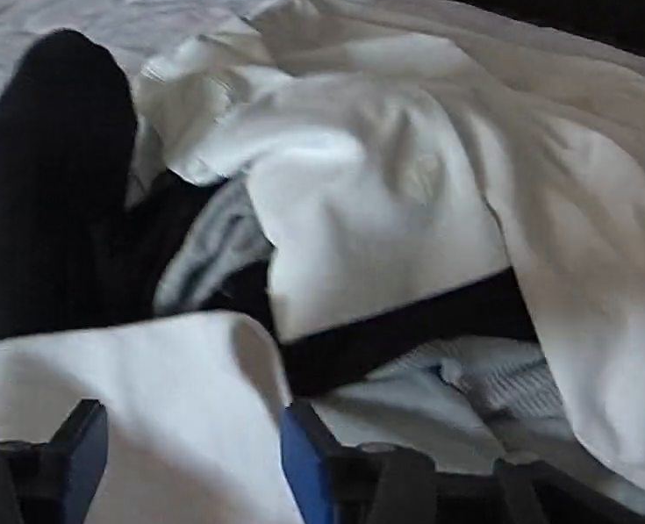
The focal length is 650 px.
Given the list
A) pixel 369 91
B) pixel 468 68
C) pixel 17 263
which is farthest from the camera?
pixel 468 68

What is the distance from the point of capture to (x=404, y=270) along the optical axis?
210 mm

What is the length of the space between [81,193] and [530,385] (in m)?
0.20

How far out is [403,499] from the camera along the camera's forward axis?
0.271 feet

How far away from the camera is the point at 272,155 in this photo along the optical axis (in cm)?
23.1

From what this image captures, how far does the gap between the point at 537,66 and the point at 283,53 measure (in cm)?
17.2

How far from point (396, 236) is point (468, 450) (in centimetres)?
7.1

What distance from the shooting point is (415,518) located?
0.08 metres

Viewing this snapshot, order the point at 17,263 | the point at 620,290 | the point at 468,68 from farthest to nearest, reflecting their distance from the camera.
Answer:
the point at 468,68, the point at 17,263, the point at 620,290

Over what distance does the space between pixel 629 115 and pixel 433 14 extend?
0.25m

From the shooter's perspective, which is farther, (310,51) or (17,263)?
(310,51)

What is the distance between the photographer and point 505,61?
425mm

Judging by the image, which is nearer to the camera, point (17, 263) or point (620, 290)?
point (620, 290)

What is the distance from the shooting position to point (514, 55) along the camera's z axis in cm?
43.2

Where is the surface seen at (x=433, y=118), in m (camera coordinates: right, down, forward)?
(0.039, -0.048, 0.218)

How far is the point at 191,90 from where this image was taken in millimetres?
341

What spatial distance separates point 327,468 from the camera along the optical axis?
96mm

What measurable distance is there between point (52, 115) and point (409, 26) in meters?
0.28

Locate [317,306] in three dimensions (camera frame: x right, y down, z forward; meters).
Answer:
(-0.002, 0.014, 0.204)

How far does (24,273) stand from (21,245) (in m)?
0.01

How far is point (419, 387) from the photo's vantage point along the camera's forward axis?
0.21m

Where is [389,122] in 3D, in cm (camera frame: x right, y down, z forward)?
(2.3, -4.6, 21.5)

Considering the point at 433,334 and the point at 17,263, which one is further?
the point at 17,263
